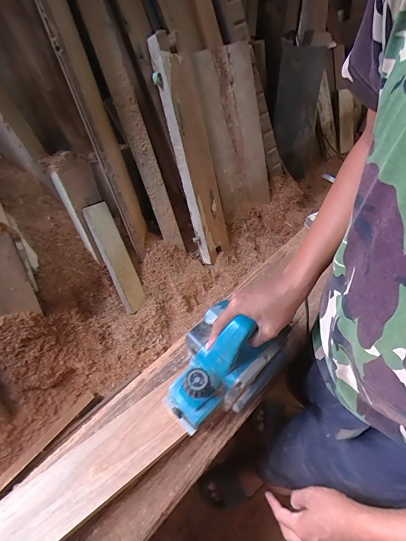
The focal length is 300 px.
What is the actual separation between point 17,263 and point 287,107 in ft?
4.730

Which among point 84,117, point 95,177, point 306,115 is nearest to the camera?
point 84,117

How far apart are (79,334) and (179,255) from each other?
0.487m

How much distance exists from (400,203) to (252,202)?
1170mm

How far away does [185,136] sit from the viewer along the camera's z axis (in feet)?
3.465

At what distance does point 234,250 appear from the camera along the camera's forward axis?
131.4 cm

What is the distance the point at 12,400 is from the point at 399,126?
1.238 metres

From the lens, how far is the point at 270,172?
1413 millimetres

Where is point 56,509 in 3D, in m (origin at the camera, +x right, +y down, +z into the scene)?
(-0.211, 0.344, 0.432)

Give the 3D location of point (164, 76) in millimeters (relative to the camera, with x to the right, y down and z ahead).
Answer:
(-124, -622, 959)

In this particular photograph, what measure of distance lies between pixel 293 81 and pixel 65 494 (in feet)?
5.836

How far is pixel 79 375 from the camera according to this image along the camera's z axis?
3.573ft

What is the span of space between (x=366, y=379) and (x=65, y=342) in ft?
3.316

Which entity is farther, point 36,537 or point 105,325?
point 105,325

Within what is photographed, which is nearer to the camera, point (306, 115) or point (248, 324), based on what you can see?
point (248, 324)

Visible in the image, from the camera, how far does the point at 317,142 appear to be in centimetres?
188.0

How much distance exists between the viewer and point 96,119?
3.151 ft

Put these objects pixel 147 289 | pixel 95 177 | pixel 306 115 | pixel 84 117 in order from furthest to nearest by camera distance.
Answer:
1. pixel 306 115
2. pixel 147 289
3. pixel 95 177
4. pixel 84 117

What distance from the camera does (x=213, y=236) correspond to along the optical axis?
122.7 cm

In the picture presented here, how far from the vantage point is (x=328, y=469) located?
486 millimetres

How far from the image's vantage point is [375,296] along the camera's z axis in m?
0.274

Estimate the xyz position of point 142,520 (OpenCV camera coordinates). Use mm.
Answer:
(-91, 378, 454)

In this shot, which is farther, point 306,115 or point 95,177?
point 306,115
